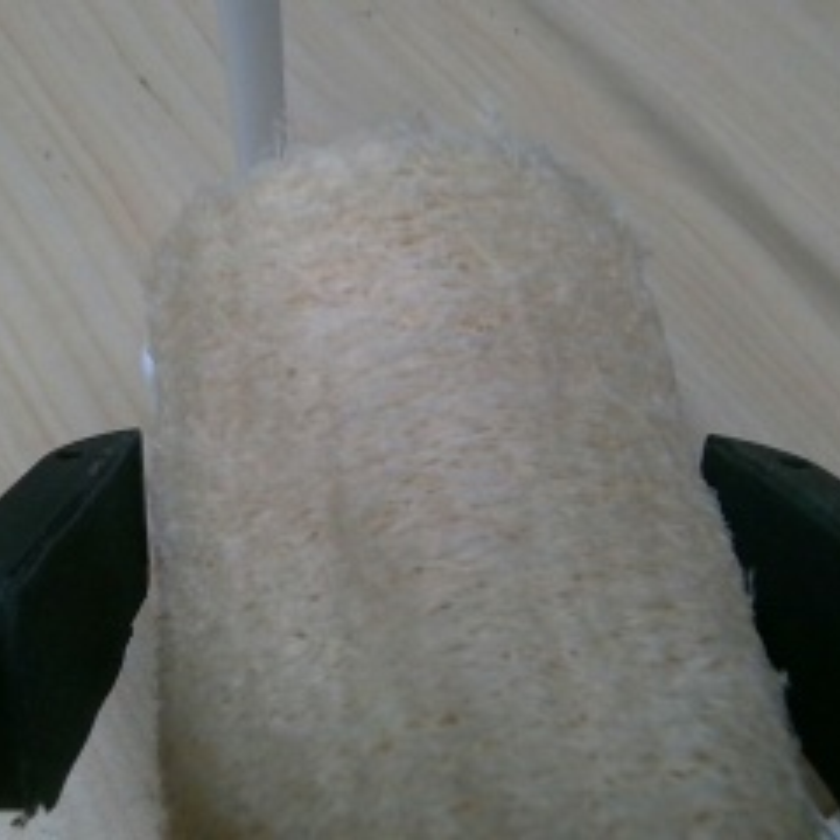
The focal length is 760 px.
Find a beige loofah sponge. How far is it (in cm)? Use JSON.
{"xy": [463, 659], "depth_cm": 6.1}
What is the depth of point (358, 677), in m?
0.062
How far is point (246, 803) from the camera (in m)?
0.062
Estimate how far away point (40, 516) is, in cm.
7.3
